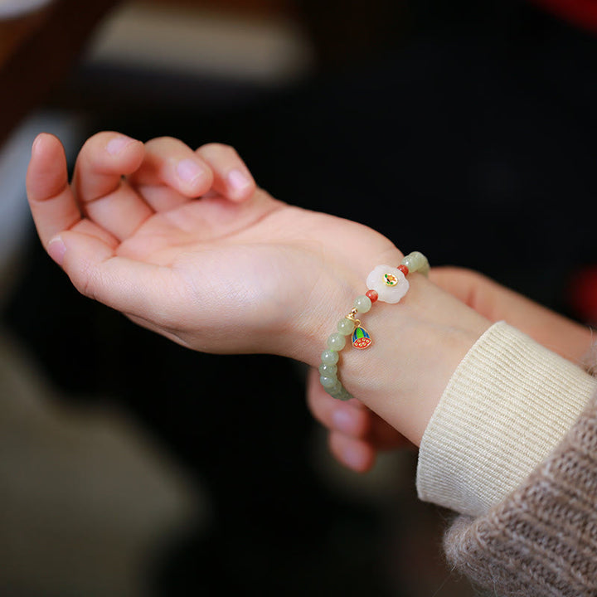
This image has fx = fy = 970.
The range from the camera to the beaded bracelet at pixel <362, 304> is 35cm.
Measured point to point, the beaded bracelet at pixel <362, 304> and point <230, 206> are 8cm apart.
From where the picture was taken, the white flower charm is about 35cm away.
